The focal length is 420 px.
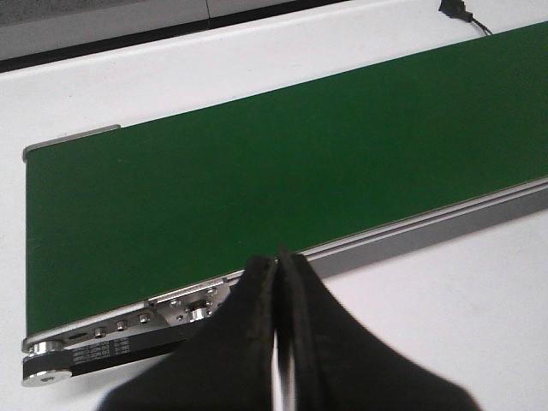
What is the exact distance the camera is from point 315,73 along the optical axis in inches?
18.68

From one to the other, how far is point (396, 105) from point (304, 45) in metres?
0.189

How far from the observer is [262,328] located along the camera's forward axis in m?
0.079

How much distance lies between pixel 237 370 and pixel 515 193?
31.9 centimetres

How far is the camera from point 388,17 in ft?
1.709

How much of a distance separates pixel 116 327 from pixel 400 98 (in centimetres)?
27.9

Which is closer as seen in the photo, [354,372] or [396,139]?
[354,372]

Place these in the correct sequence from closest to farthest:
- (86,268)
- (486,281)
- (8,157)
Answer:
1. (86,268)
2. (486,281)
3. (8,157)

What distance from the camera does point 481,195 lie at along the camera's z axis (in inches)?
12.12

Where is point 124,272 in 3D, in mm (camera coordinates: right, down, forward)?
(-101, 58, 283)

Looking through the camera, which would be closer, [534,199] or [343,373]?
[343,373]

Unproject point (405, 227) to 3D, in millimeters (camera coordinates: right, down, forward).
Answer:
(95, 30, 305)

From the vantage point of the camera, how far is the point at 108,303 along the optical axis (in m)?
0.272

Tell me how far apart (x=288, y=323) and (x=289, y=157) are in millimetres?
233

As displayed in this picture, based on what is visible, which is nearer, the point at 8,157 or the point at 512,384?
the point at 512,384

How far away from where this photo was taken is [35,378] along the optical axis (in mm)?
251

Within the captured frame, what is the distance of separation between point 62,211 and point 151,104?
0.181 meters

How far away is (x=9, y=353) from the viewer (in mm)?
323

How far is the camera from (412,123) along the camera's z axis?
1.123 feet

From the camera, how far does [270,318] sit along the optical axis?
0.287 ft

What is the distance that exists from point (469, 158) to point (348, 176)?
9.5 cm

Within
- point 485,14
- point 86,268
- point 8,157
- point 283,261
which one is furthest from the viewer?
point 485,14

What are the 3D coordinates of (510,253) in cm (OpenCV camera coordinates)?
(19.8, 5.7, 35.6)
